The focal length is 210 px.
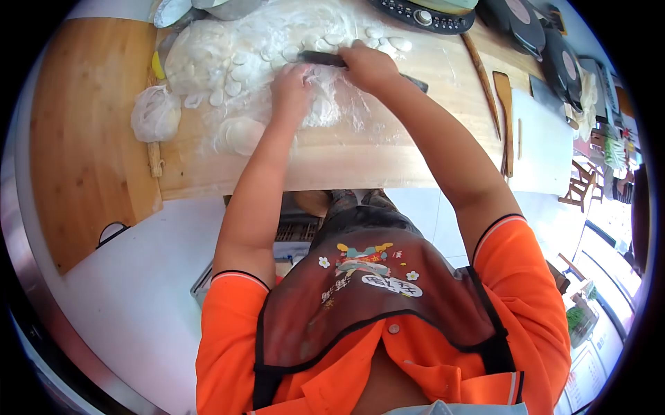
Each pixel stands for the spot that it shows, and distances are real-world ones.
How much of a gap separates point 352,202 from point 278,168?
80.0 centimetres

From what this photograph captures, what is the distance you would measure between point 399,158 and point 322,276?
30.9 cm

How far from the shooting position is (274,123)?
322mm

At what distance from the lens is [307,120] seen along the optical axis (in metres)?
0.406

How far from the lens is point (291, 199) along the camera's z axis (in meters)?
1.129

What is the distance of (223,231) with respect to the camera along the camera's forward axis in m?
0.290

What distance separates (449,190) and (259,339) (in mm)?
300

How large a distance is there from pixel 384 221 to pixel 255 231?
31.5 centimetres

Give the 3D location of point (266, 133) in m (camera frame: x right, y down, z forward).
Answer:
(-0.094, -0.139, 0.323)

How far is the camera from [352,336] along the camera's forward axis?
15.9 centimetres

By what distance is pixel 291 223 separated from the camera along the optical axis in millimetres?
1245

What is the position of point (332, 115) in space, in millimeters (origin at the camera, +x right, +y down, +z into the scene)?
(18, -209, 401)

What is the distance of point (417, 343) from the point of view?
6.30 inches

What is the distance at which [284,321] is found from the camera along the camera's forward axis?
201 millimetres

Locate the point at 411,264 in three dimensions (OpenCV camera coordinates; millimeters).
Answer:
(119, 64, 265)

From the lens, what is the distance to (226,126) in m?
0.413
